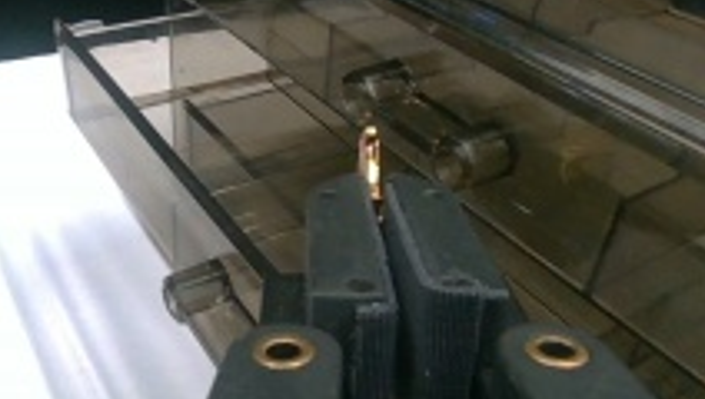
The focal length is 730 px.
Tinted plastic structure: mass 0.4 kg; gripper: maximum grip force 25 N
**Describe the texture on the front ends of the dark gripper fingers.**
Fine vertical ridges

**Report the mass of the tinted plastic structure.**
0.4 kg

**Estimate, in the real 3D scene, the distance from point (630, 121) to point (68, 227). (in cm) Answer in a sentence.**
The actual distance between point (630, 121) and point (68, 227) is close to 18.5 centimetres.

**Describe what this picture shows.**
A dark two-fingered gripper with a small shiny copper-coloured item at its fingertips is positioned over a tinted see-through plastic structure with short cylindrical parts, beside a bright white surface.

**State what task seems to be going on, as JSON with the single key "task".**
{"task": "holding a small shiny metallic item in a gripper over a tinted transparent plastic structure"}

